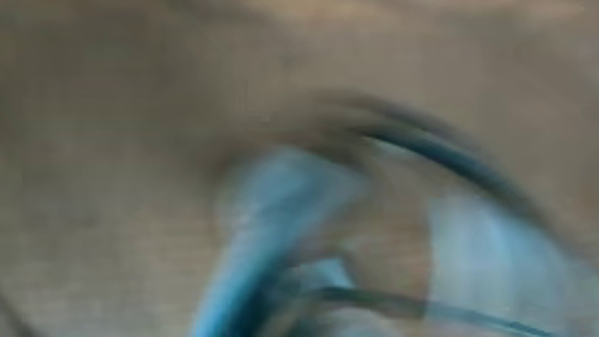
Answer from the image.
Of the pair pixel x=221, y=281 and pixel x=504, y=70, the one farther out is pixel x=504, y=70.
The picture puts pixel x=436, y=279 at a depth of 29.7 cm.
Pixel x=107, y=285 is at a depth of 24.3 cm.
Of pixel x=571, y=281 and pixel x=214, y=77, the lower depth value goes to pixel x=214, y=77.
